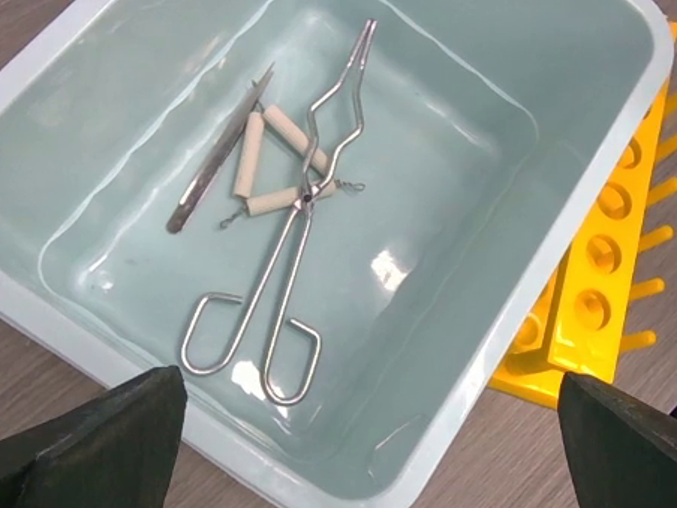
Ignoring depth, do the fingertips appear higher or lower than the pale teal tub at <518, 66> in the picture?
Lower.
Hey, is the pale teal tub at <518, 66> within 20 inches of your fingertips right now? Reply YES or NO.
YES.
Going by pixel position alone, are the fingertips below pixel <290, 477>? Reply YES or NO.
NO.
